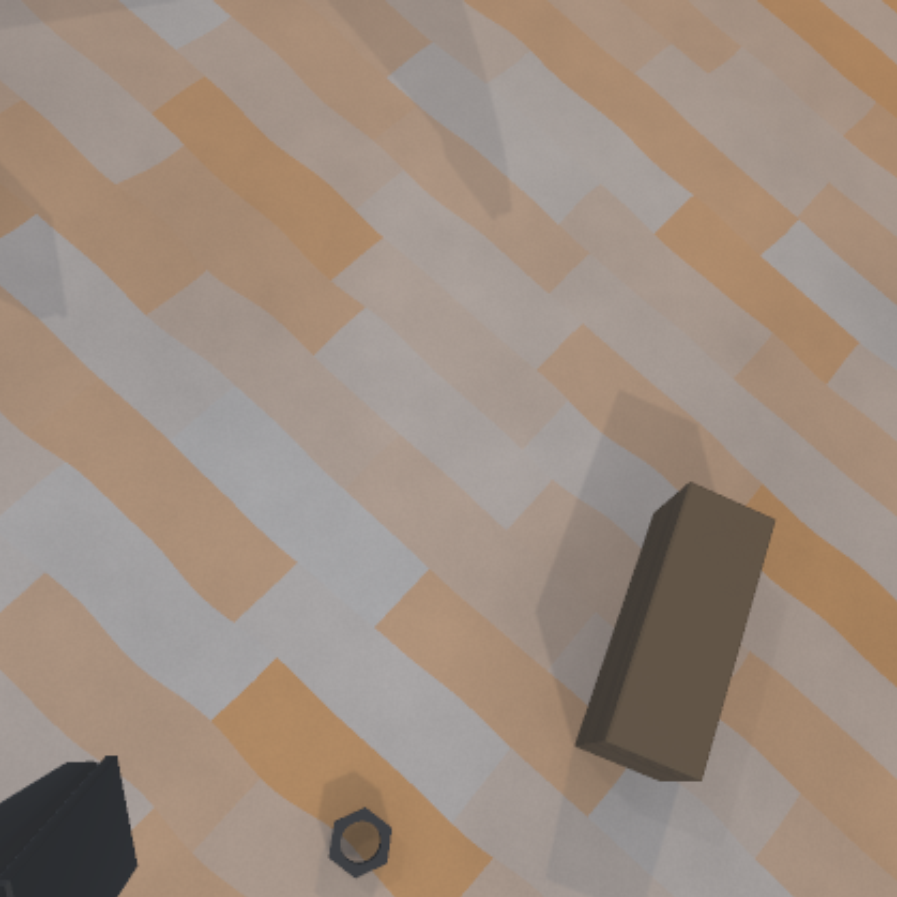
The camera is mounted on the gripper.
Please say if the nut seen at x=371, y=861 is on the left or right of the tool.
left

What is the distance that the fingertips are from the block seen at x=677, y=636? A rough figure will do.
10 centimetres

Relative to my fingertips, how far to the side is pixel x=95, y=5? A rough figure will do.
left 13 centimetres

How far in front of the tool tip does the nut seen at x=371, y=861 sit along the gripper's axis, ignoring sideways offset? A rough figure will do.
7 centimetres

